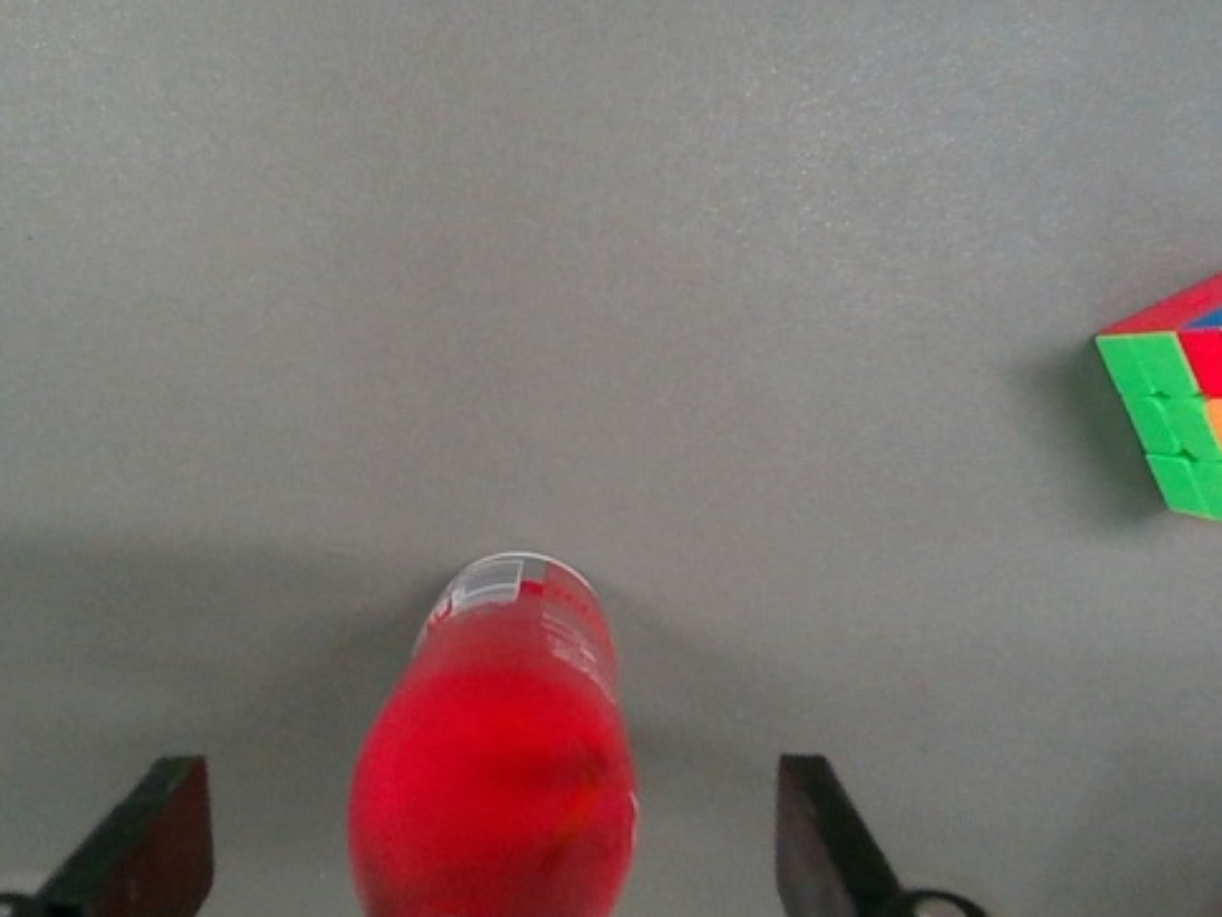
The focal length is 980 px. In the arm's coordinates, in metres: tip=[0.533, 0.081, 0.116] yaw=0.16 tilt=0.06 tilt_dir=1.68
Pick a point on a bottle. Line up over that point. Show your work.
Bottle: at (488, 804)
Spot straight below the gripper: (483, 774)
Error right in the image ≈ 0.002 m
Error up in the image ≈ -0.002 m
Image right, in the arm's axes = (cos(yaw), sin(yaw)) = (cos(0.16), sin(0.16)) = (0.987, 0.159)
Image up, in the arm's axes = (-sin(yaw), cos(yaw)) = (-0.159, 0.987)
Move = error right × image right + error up × image up = 0.002 × (0.987, 0.159) + (-0.002) × (-0.159, 0.987) = (0.002, -0.002) m
Target = tip + move = (0.533, 0.081) + (0.002, -0.002) = (0.535, 0.079) m
Distance to move = √(0.002² + (-0.002)²) = 0.003 m
Lined up before moving (within 0.02 m)? 0.003 < 0.02, so yes
